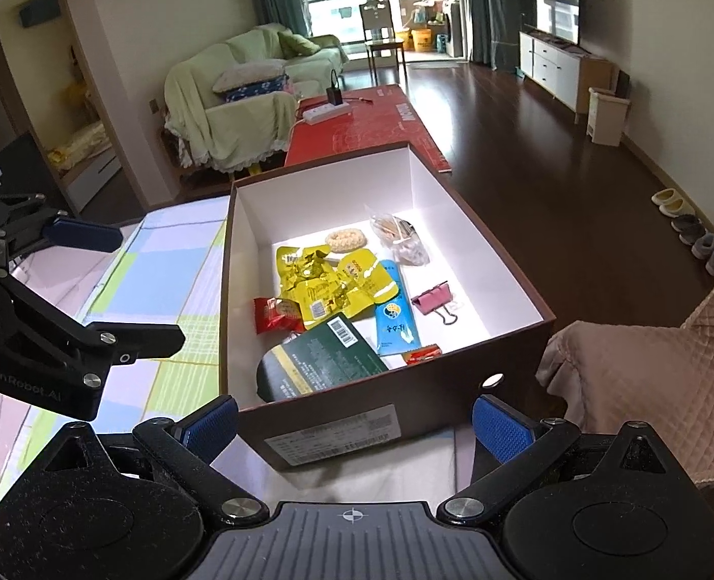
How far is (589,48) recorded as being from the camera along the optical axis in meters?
2.28

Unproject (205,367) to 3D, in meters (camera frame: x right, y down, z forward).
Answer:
(-0.177, 0.089, 0.414)

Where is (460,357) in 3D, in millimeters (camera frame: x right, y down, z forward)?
(70, 45, 247)

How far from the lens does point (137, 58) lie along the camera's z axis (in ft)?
5.67

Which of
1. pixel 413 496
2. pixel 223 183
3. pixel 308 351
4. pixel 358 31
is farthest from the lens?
pixel 358 31

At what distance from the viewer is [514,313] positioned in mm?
310

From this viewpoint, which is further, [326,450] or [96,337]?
[326,450]

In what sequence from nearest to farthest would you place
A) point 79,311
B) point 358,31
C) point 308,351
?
point 308,351 → point 79,311 → point 358,31

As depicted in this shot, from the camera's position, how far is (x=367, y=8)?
361.8 centimetres

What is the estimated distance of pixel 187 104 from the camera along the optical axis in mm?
1887

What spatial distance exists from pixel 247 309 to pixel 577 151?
8.572ft

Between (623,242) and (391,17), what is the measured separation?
383.8cm

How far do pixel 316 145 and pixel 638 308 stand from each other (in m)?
1.37

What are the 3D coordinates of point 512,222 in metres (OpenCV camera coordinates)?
(0.752, -0.335, 1.724)

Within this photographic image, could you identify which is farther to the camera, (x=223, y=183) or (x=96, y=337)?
(x=223, y=183)

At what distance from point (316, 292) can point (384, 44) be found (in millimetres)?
4331

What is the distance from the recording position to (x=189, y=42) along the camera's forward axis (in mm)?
2268

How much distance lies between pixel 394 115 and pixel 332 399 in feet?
3.53

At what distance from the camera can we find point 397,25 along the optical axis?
14.642 ft

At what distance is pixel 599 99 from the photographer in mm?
2017

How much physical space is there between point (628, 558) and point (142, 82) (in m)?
2.60

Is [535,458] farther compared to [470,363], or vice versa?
[470,363]

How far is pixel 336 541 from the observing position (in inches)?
1.92
